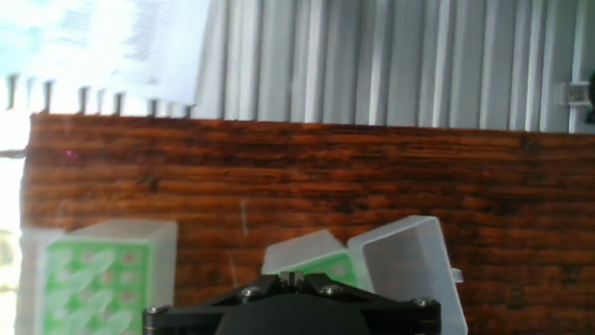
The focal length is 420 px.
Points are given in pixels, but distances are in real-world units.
The distance of point x=564, y=312 from point x=34, y=276 is about 64 centimetres.
Of point x=376, y=221 and point x=48, y=266, nearest the camera position is point x=48, y=266.
Between point x=34, y=276 and point x=564, y=312, the one closer to the camera is point x=34, y=276.
Seen from the camera, point x=58, y=60 lies at a depth of 48 centimetres.
Point x=364, y=140 is at a depth of 52 centimetres.
